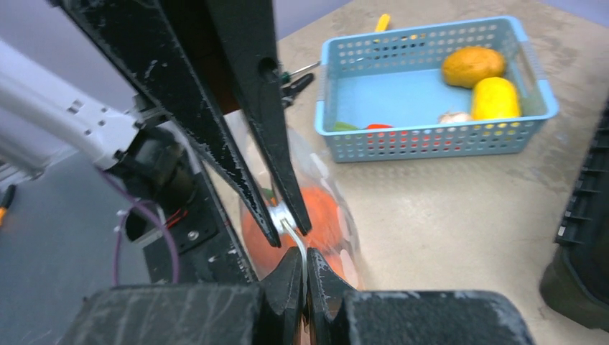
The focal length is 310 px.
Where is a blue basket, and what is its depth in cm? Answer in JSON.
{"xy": [383, 86], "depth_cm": 55.6}
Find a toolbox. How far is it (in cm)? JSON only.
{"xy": [574, 287], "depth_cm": 25.4}
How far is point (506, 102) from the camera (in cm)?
41.4
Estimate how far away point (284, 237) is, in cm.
15.6
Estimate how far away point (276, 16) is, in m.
0.695
